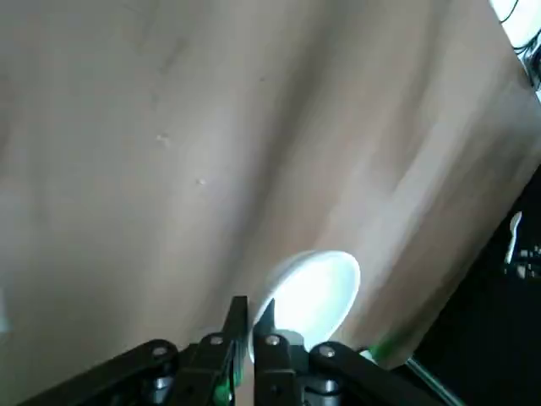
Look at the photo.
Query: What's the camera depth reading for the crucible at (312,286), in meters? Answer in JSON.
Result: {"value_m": 0.187}
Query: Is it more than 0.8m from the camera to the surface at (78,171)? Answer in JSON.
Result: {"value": false}
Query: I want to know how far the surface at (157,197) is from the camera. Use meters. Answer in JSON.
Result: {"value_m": 0.391}
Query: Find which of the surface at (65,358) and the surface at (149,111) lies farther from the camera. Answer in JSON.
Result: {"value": "surface at (65,358)"}
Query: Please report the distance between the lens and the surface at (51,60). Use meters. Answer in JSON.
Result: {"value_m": 0.274}
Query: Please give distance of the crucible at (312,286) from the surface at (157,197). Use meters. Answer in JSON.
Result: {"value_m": 0.265}
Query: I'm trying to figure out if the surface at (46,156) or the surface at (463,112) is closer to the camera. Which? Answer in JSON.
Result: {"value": "surface at (46,156)"}
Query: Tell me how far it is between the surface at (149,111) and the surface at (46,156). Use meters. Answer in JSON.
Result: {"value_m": 0.104}
